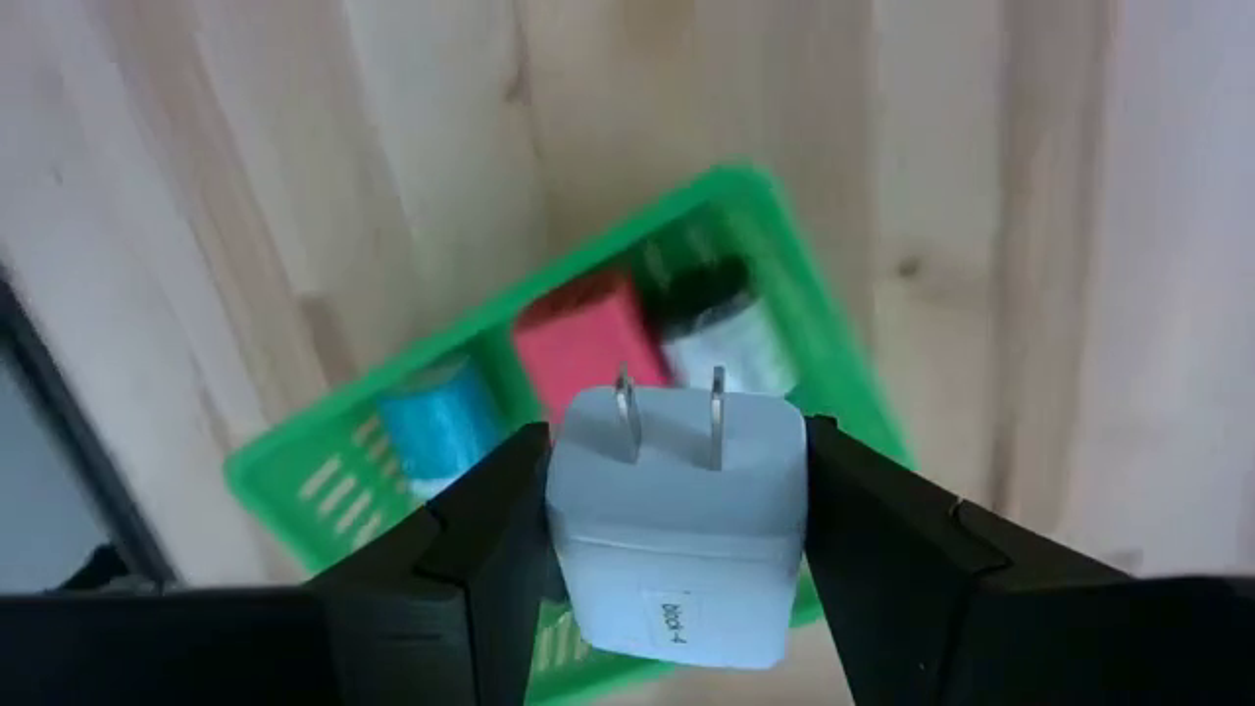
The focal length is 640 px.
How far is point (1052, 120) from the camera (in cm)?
16.1
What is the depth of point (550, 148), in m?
0.176
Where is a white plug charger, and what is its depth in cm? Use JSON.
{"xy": [675, 540], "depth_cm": 8.6}
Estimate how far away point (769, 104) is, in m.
0.166
